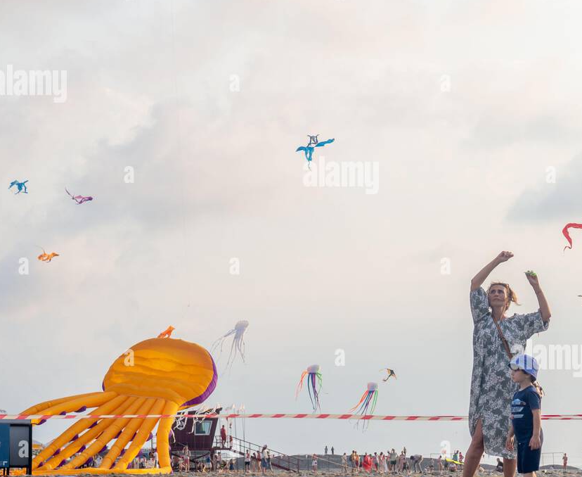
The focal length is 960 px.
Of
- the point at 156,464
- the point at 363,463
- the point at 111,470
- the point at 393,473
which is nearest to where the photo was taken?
the point at 111,470

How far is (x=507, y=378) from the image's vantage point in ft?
27.7

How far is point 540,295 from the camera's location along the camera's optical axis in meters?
8.23

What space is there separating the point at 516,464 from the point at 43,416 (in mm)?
13326

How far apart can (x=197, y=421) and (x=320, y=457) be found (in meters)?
10.7

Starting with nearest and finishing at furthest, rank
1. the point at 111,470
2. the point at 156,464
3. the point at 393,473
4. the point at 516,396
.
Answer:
the point at 516,396, the point at 111,470, the point at 156,464, the point at 393,473

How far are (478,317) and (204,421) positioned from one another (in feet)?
80.3

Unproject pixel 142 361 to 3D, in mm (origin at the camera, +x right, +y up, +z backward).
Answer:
(-3329, -2751, -21954)

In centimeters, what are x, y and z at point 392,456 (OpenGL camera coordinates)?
(355, -759, -3377)

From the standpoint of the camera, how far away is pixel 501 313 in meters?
8.57

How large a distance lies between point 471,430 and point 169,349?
1430 cm

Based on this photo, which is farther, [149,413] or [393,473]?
[393,473]

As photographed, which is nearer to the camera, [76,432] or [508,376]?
[508,376]

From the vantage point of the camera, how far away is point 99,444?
1966cm

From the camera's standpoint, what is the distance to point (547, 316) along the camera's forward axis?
27.2 feet

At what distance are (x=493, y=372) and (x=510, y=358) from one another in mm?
203

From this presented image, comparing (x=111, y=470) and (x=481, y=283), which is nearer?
(x=481, y=283)

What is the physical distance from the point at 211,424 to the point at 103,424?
1160 centimetres

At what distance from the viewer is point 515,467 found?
28.3 ft

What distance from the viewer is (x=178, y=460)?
96.2 feet

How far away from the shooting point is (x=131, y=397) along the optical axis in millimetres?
21357

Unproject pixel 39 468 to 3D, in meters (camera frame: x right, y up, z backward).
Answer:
(-4.66, -4.27, -18.33)

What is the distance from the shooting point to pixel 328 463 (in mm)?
39557
